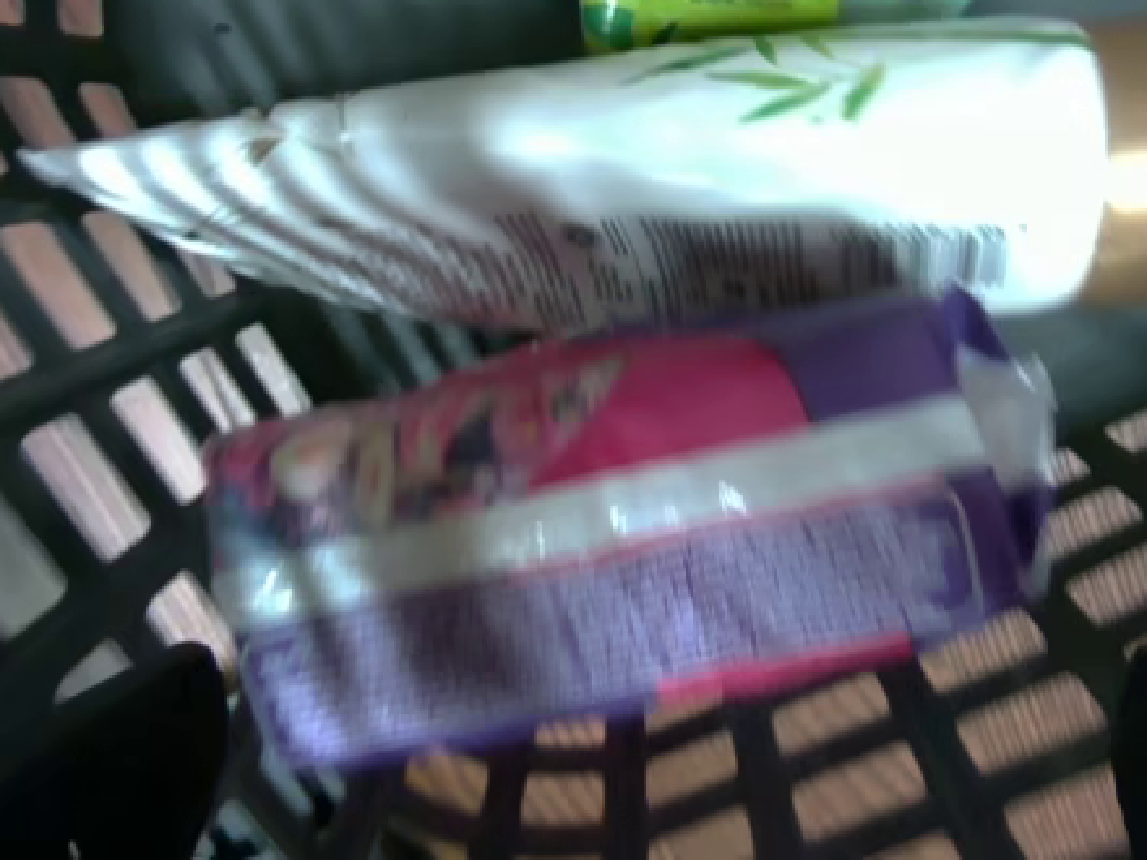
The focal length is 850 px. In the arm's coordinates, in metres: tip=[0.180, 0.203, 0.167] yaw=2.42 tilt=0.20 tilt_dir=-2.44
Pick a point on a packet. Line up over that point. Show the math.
Packet: pixel (647, 519)
Where the gripper would land: (643, 601)
Gap right in the picture: about 0.001 m
Gap up in the picture: about 0.011 m
Picture right, in the arm's axes = (cos(yaw), sin(yaw)) = (cos(2.42), sin(2.42)) = (-0.751, 0.661)
Picture up, in the arm's axes = (-sin(yaw), cos(yaw)) = (-0.661, -0.751)
Move = gap right * picture right + gap up * picture up = 0.001 * (-0.751, 0.661) + 0.011 * (-0.661, -0.751) = (-0.008, -0.008) m
Goal = tip + move = (0.180, 0.203) + (-0.008, -0.008) = (0.172, 0.195) m
Distance to move = sqrt((-0.008)^2 + (-0.008)^2) = 0.011 m
Lined up already (within 0.02 m)? 0.011 < 0.02, so yes
